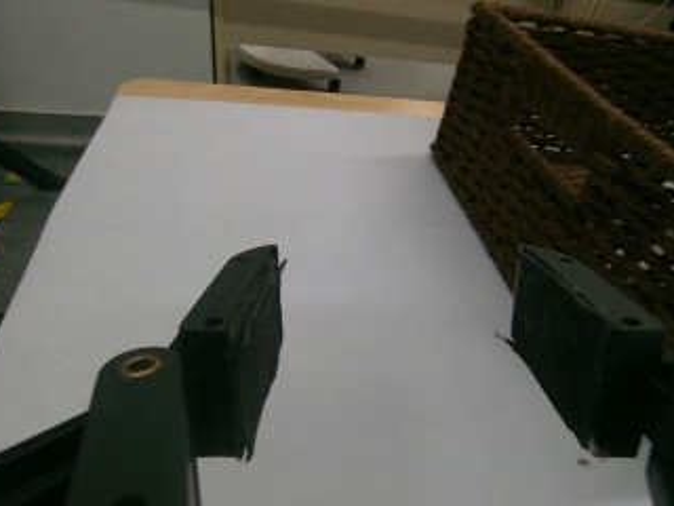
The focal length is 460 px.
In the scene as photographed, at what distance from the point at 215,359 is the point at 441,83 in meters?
2.260

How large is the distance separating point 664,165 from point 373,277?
0.154 metres

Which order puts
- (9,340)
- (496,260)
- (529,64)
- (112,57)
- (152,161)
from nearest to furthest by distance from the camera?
(9,340), (529,64), (496,260), (152,161), (112,57)

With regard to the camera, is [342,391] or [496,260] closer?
[342,391]

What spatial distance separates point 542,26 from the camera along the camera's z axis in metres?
0.331

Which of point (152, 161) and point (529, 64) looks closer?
point (529, 64)

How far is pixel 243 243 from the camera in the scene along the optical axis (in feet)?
0.922

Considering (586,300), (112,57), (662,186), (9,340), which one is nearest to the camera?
(586,300)

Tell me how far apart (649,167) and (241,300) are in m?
0.180

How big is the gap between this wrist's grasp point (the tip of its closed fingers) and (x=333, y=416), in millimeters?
114

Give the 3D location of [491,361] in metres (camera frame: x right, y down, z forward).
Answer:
(0.082, 0.057, 0.239)

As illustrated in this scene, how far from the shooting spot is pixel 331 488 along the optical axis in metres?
0.182

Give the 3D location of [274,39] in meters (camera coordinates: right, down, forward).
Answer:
(-0.181, -0.628, 1.346)

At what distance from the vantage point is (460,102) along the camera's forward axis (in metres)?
0.339

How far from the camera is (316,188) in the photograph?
334 mm

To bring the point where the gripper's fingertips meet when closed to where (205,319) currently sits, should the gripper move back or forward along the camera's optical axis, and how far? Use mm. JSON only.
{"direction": "back", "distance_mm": 41}

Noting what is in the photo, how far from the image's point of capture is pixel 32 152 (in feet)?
4.284

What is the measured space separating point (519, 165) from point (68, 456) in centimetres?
26.9

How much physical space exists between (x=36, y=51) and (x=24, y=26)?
0.061 m

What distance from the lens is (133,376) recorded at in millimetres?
64

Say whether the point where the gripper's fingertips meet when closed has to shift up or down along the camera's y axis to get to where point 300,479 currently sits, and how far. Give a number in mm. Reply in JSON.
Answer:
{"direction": "down", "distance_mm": 83}

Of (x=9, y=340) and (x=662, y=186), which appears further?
(x=9, y=340)

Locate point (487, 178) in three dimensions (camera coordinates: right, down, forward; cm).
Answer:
(10.2, -5.0, 30.5)

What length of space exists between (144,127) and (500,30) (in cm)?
27.0

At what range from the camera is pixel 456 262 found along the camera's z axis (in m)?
0.294

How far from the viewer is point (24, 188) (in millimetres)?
1191

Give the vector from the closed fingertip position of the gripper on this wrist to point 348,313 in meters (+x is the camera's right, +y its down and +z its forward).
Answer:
(-0.006, 0.025, 0.137)
